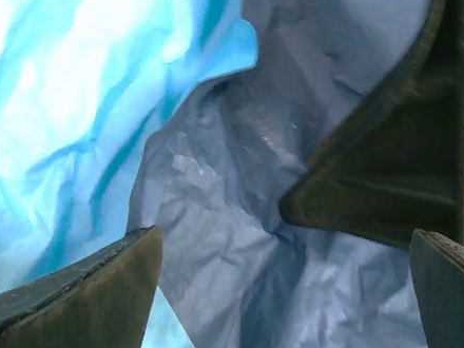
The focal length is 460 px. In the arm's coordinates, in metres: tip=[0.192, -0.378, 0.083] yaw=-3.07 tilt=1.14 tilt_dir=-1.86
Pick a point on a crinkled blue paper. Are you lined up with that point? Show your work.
Crinkled blue paper: pixel (37, 37)
Where the gripper would land, going straight down: (195, 244)
Offset right in the image ≈ -0.073 m
Offset up in the image ≈ 0.063 m
Image right, in the arm's axes = (cos(yaw), sin(yaw)) = (cos(-3.07), sin(-3.07)) = (-0.997, -0.072)
Image up, in the arm's axes = (-sin(yaw), cos(yaw)) = (0.072, -0.997)
Move = offset right · image right + offset up · image up = -0.073 · (-0.997, -0.072) + 0.063 · (0.072, -0.997) = (0.077, -0.058) m
New position = tip + move = (0.192, -0.378) + (0.077, -0.058) = (0.269, -0.436) m
Length of the move = √(0.077² + (-0.058)²) = 0.096 m
Lined up (within 0.02 m)? 0.096 ≥ 0.02, so no
